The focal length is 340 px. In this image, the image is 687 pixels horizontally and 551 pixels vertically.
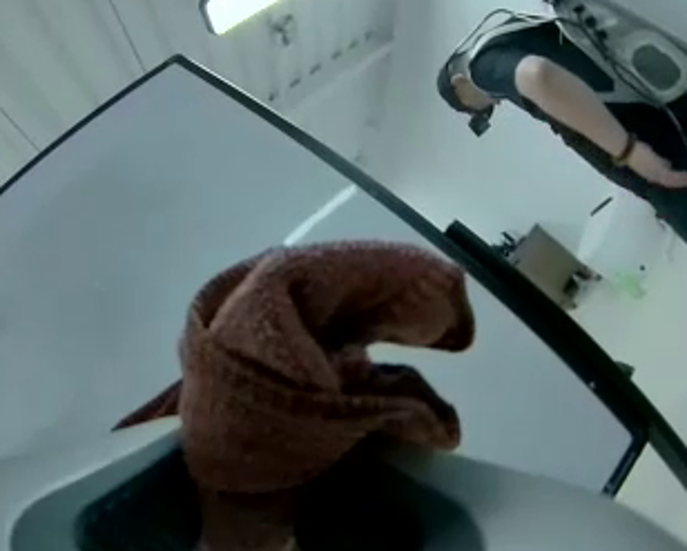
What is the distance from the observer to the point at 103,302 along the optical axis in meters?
0.333

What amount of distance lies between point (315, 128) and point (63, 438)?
3013 millimetres

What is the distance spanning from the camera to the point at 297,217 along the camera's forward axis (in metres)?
0.389

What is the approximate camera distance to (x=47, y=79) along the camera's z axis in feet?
3.238

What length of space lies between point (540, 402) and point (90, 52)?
1908 mm

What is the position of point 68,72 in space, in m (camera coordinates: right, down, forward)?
(-1.212, -0.939, 1.046)

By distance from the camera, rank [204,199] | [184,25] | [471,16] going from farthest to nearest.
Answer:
[471,16] > [184,25] > [204,199]

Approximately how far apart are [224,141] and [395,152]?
11.785 ft

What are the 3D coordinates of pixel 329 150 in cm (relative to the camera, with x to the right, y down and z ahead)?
(-1.4, -16.0, 42.2)

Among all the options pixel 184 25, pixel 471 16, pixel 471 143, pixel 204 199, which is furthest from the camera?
pixel 471 143

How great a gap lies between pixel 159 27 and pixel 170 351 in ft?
5.810

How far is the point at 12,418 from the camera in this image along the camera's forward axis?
268mm

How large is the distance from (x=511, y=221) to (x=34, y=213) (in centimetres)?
355.3

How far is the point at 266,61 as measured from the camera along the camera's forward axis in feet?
6.517

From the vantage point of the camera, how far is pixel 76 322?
1.054 ft

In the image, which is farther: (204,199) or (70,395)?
(204,199)

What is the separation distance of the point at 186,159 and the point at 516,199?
10.447 ft

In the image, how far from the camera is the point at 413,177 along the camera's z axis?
3.811 m

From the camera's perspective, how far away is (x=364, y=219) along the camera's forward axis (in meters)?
0.391

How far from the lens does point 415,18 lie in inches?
91.49

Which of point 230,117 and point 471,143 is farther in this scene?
point 471,143

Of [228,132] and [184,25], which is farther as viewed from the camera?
[184,25]

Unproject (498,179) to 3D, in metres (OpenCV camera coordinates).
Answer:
(1.423, -0.829, 3.004)
